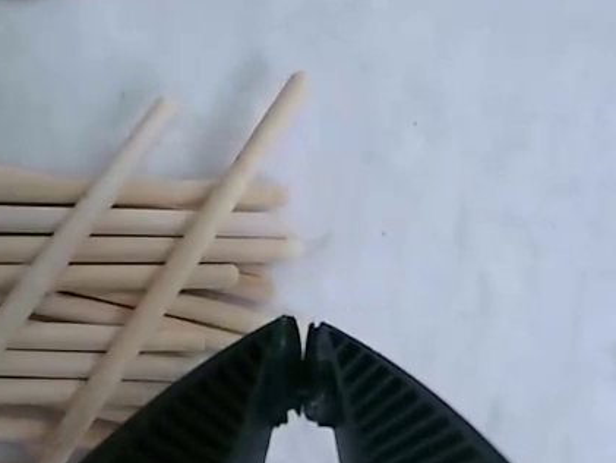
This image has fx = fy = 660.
When the spot at pixel (173,452) and the spot at pixel (50,62) are compared by distance to the camera, the closer is the spot at pixel (173,452).
The spot at pixel (327,239) is at a depth of 172 millimeters.
From the viewpoint of this photo, the spot at pixel (284,283) is 170 millimeters away.
